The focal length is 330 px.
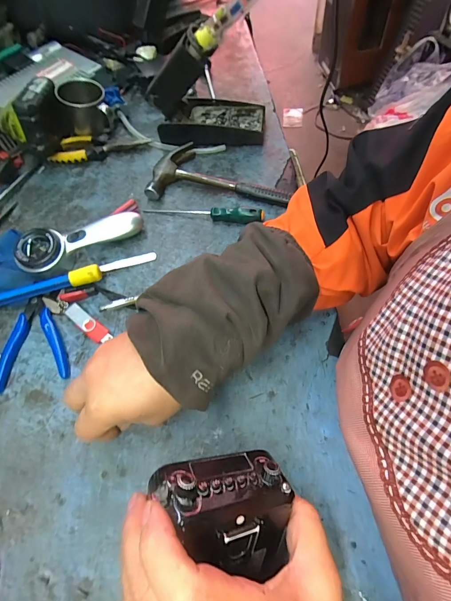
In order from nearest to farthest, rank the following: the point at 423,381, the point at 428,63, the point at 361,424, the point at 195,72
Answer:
the point at 423,381 → the point at 361,424 → the point at 195,72 → the point at 428,63

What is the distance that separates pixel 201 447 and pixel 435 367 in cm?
22.3

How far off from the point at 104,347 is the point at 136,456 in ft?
0.384

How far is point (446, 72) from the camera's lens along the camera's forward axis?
4.075 ft

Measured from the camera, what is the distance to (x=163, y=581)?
0.155 meters

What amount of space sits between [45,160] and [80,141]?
6.2cm

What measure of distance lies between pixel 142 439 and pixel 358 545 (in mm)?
212

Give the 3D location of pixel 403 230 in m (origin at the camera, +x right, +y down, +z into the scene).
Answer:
(0.153, -0.060, 0.288)

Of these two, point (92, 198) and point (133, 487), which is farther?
point (92, 198)

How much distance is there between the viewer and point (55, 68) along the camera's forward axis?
0.593m

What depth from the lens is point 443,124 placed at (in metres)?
0.231

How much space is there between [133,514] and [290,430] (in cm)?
16.8

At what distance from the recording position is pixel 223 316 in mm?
266

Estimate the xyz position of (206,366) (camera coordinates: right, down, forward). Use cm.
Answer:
(-1.5, 5.2, 26.2)

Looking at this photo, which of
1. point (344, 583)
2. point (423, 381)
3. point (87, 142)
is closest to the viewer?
point (423, 381)

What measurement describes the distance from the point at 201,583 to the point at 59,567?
21.3 cm

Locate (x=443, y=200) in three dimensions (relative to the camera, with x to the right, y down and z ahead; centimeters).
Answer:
(15.6, -7.2, 23.9)

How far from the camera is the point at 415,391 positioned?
20.5 centimetres

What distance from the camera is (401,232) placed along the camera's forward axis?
0.291m

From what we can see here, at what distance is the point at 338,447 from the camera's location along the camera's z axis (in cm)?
31.6

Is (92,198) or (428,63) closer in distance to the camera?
(92,198)

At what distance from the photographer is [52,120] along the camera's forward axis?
0.494 m

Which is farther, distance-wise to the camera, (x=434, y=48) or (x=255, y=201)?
(x=434, y=48)
